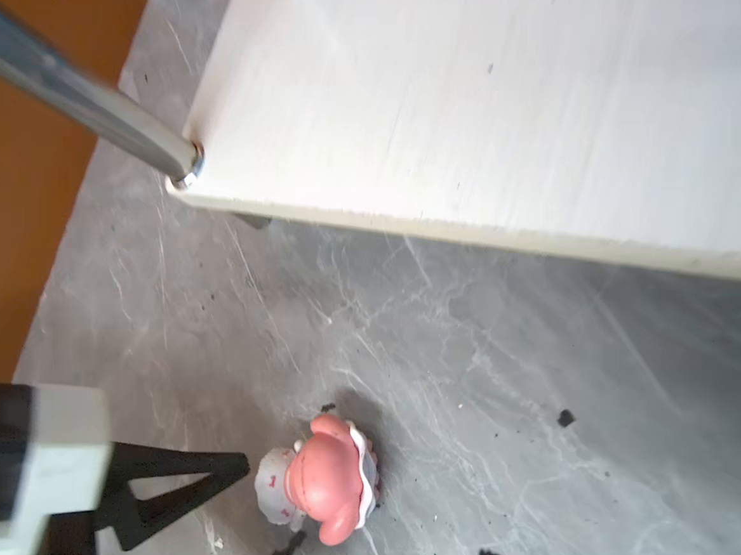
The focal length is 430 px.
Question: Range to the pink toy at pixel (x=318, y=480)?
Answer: 8.0 inches

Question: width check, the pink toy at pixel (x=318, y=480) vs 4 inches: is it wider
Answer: no

